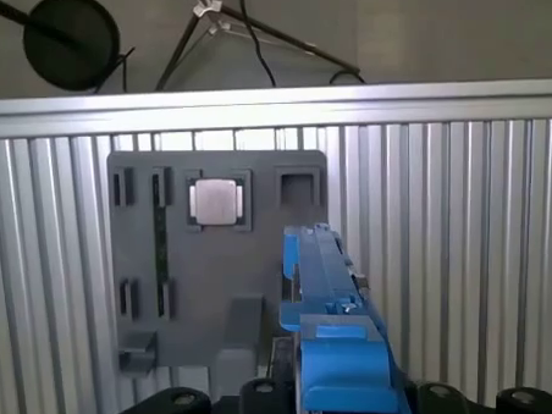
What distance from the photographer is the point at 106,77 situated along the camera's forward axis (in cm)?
116.4

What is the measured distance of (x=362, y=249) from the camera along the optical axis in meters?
0.48

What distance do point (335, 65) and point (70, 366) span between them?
948 mm

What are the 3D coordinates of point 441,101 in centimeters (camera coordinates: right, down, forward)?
(16.3, -10.3, 47.2)

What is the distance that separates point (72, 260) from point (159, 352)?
0.404 ft

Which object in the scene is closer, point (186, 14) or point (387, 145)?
point (387, 145)

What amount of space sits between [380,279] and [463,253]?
0.292ft

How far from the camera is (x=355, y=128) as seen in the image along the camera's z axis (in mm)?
470

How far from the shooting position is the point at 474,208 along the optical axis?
0.48m

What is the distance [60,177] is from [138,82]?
807 mm

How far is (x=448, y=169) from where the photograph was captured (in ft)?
1.57

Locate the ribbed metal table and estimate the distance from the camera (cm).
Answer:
[525, 270], 49.0 cm

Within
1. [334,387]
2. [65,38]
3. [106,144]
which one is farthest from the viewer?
[65,38]

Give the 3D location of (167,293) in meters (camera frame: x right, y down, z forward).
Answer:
(-0.102, 0.082, 0.458)

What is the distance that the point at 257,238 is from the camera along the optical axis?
466mm

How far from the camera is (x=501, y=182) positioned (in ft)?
1.57

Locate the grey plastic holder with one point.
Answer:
[258, 225]

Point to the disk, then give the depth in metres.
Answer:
[318,282], 0.165 metres

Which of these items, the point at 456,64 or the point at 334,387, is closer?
the point at 334,387

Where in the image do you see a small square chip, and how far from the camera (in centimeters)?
(216, 202), 45.3 centimeters

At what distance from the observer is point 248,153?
0.46m
